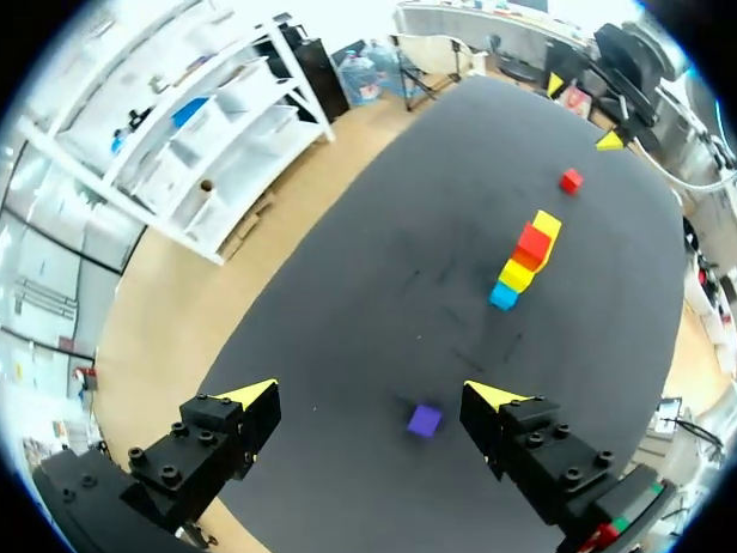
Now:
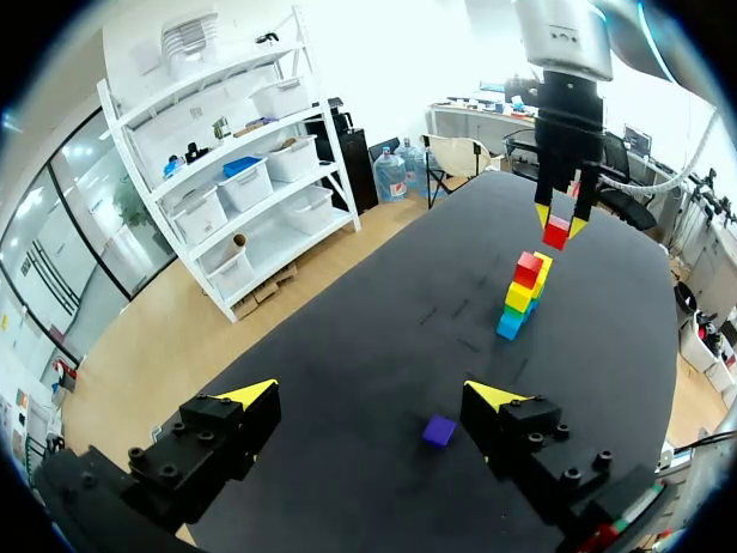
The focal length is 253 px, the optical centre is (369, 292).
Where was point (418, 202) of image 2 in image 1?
[393, 102]
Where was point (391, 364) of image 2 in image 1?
[375, 344]
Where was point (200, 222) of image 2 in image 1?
[161, 183]
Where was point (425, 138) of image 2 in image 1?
[394, 38]
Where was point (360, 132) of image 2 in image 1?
[317, 41]
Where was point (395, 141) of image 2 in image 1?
[360, 44]
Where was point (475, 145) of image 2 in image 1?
[453, 43]
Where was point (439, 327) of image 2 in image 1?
[424, 296]
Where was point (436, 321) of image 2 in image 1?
[420, 288]
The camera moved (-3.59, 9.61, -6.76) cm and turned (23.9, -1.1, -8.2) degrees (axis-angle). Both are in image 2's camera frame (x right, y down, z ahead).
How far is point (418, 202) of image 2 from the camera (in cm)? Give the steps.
Match in image 1: (393, 102)
Lens distortion: too large to triangulate
Depth ≈ 200.9 cm
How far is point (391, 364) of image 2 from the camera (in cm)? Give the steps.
Match in image 1: (375, 344)
Lens distortion: small
Without the rotation = (375, 344) rotated by (-23.9, 1.1, 8.2) degrees = (364, 473)
Parallax in y = 473 − 364 = 109 px
Pixels from centre = 473 − 292 = 181 px
Depth = (focal length × move down − pixels from centre × move ahead) / parallax = (253 × 9.61 − 181 × (-6.76)) / 109 = (2431.33 − (-1223.56)) / 109 = 3654.89 / 109 = 33.5 cm
